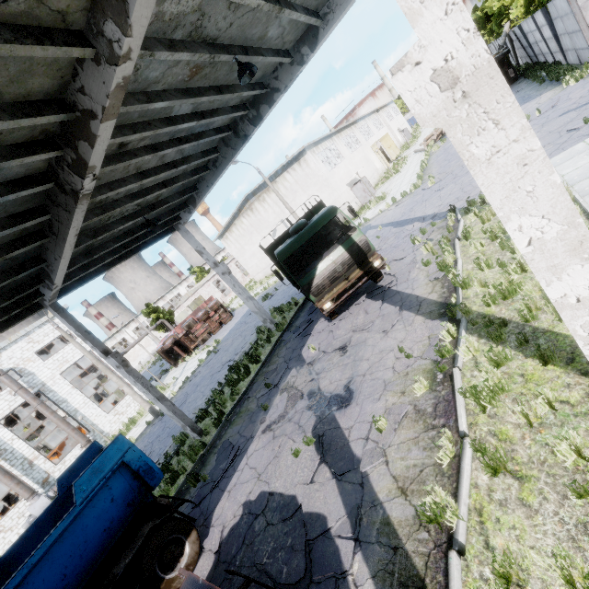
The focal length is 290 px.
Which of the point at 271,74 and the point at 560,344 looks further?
the point at 271,74

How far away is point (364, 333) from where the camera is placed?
31.4 ft

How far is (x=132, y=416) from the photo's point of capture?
26.5 m

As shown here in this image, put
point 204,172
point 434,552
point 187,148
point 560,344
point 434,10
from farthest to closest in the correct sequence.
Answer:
point 204,172
point 187,148
point 560,344
point 434,552
point 434,10

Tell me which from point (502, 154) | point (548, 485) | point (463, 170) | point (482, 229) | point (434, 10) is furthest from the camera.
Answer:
point (463, 170)

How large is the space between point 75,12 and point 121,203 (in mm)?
6263

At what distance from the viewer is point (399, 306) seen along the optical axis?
942 cm

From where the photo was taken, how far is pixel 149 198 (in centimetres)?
1123

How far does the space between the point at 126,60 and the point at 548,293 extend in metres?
6.55

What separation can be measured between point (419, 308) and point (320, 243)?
5295 millimetres

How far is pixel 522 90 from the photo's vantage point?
22062 millimetres

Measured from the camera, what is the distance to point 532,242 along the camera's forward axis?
11.1 feet

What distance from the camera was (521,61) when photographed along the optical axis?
31.5 meters

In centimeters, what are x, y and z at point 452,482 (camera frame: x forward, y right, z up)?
(433, 232, -277)

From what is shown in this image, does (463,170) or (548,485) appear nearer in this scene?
(548,485)

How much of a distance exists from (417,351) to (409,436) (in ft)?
7.51

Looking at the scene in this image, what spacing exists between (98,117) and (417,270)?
32.0 ft

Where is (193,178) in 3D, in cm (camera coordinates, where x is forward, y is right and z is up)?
(1216, -416, 481)

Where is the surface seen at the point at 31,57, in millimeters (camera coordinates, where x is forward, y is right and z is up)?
(4035, -3600, 3247)

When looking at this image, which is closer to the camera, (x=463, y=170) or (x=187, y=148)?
(x=187, y=148)

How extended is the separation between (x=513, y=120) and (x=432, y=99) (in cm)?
80

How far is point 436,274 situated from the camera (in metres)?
9.30

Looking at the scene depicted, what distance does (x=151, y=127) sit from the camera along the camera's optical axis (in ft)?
24.0
